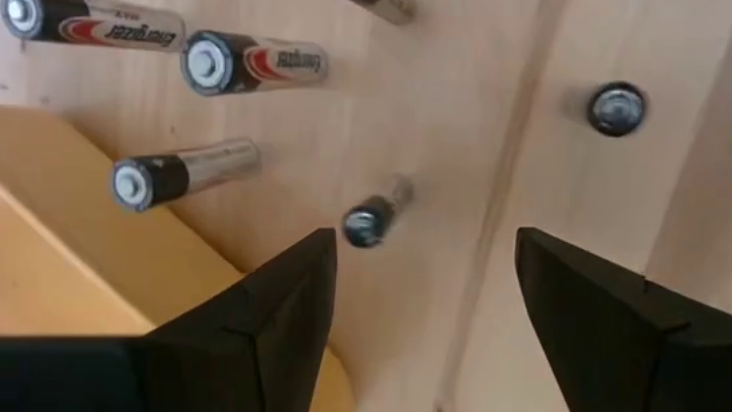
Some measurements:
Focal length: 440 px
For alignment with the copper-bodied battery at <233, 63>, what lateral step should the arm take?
About 0.045 m left, I think.
